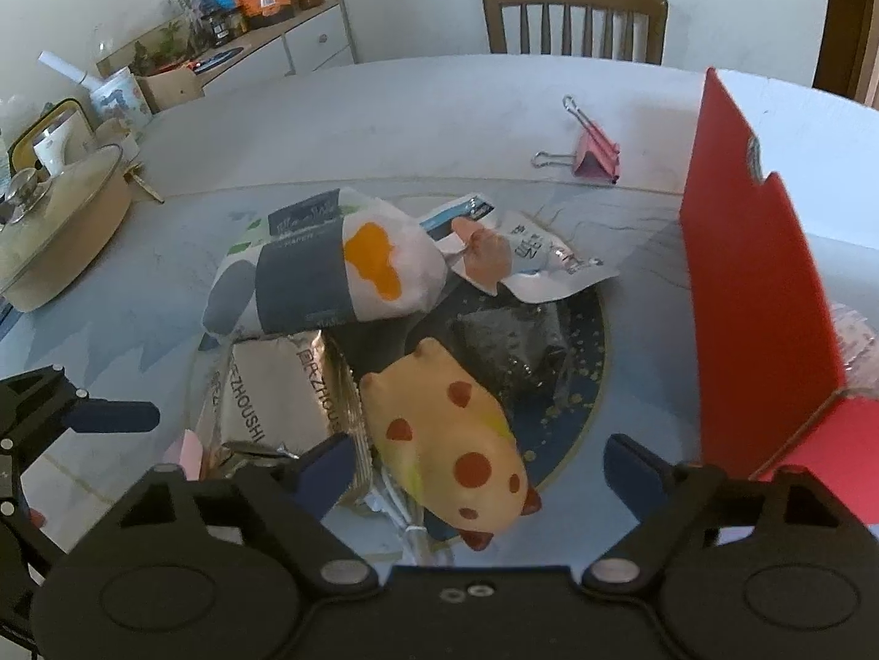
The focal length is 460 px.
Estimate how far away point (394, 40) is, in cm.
108.0
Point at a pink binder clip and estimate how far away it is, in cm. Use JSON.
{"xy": [594, 156], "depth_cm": 30.0}
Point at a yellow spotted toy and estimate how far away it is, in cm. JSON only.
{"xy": [449, 436], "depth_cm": 15.2}
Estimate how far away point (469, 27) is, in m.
1.020
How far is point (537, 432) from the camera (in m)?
0.201
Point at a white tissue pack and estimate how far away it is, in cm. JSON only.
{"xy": [326, 276], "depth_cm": 19.4}
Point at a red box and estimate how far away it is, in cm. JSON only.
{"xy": [756, 288], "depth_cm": 14.2}
